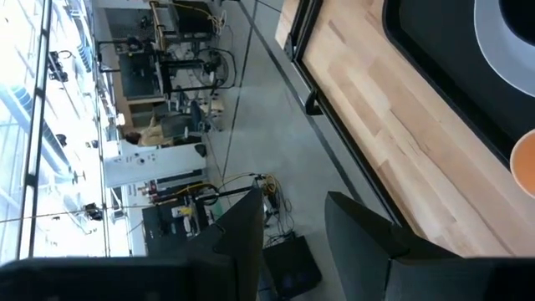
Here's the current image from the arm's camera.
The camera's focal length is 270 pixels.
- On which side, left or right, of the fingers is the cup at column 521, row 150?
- Right
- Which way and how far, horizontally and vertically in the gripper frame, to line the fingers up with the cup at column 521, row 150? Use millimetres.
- Right 255 mm, down 39 mm
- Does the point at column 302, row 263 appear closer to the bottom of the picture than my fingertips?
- Yes
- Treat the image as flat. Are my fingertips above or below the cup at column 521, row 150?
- Below
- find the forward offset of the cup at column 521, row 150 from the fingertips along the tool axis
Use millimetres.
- 172 mm
